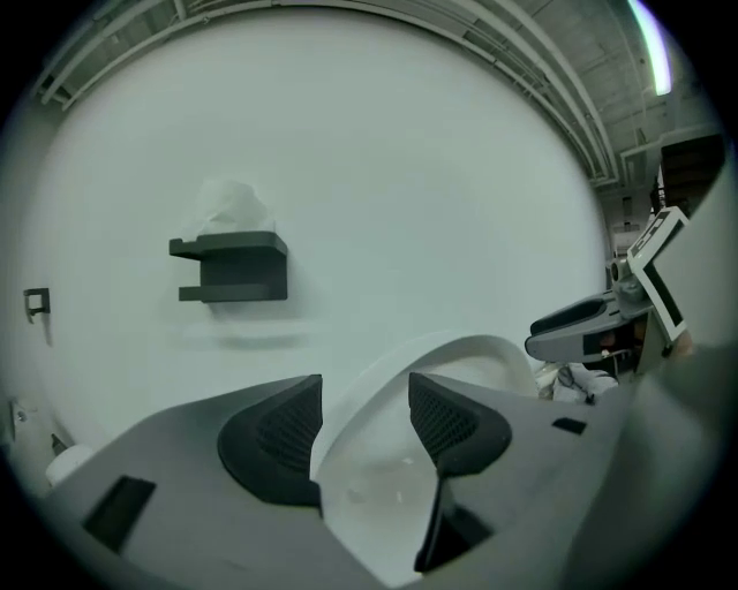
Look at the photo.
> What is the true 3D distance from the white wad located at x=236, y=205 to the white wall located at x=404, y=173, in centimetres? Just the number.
33.4
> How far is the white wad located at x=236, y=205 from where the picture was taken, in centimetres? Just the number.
20.6
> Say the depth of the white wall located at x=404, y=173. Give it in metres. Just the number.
0.338
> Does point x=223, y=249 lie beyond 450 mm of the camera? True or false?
false
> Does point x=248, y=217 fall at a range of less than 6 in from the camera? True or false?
false
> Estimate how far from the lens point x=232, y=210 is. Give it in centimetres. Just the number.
20.0
